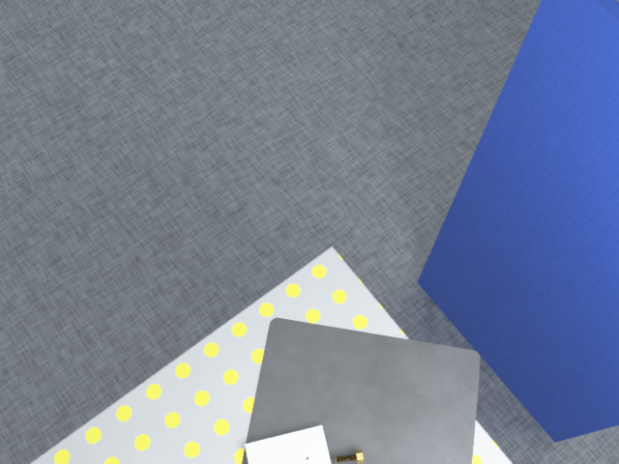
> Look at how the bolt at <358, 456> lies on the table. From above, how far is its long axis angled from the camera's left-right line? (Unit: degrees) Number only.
6
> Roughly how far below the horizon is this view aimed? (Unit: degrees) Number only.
68
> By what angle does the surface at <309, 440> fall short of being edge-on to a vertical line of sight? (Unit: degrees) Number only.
90
